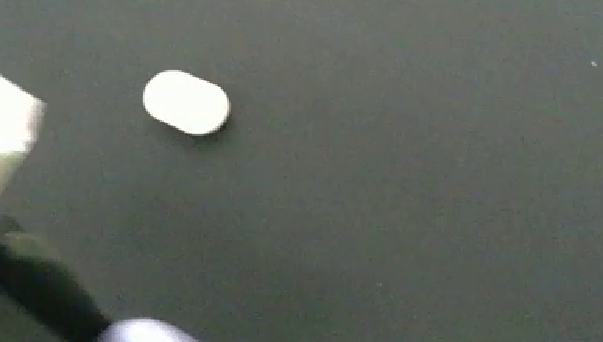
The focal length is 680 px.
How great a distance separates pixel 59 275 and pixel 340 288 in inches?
7.47

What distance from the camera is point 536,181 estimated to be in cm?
41.0

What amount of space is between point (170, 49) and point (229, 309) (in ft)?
0.759

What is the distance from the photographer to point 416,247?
0.401m

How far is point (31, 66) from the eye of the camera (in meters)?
0.555

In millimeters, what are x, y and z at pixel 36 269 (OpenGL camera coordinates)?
(-96, -36, -241)

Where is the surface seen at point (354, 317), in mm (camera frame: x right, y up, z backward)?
(30, -83, -385)

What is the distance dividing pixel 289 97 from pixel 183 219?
0.379ft

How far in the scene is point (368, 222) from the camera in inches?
16.43

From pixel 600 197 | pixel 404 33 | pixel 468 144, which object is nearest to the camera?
pixel 600 197

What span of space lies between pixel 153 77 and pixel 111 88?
3.5cm

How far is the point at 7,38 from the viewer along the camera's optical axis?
0.583 m

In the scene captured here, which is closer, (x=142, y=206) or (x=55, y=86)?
(x=142, y=206)

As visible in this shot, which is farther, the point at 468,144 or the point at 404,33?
the point at 404,33

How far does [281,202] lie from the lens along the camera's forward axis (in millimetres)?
437

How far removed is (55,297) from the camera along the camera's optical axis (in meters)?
0.248

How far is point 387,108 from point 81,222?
0.223 meters

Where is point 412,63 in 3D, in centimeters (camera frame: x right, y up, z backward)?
(7.8, 7.6, -47.9)

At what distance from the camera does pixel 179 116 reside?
0.470 m

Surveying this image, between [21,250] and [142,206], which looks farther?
[142,206]

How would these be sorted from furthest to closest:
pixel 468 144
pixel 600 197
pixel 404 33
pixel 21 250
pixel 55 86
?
pixel 55 86 → pixel 404 33 → pixel 468 144 → pixel 600 197 → pixel 21 250

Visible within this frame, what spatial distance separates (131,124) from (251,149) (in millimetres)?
100

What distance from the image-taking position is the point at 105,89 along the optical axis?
52.4cm
